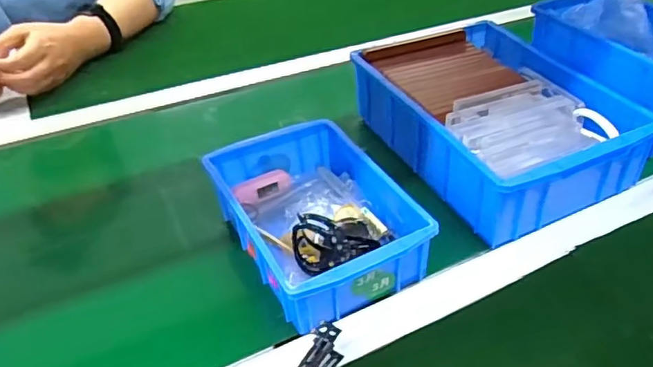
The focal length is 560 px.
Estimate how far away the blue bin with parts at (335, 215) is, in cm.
50.6
